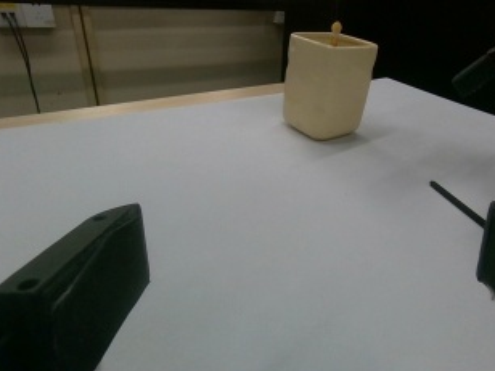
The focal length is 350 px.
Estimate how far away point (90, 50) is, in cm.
130.5
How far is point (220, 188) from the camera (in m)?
0.315
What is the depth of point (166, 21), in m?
1.428
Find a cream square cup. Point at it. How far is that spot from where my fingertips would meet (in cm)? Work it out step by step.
Where the fingertips would meet: pixel (308, 216), depth ≈ 11.4 cm
Cream square cup: pixel (328, 76), depth ≈ 37.5 cm
Forward = object depth - fingertip depth = 37.5 - 11.4 = 26.1 cm
Right of the fingertips ≈ 4.4 cm
Down from the fingertips ≈ -13.3 cm
Total distance = √(forward² + right² + down²) = √(26.1² + 4.4² + (-13.3)²) = 29.6 cm
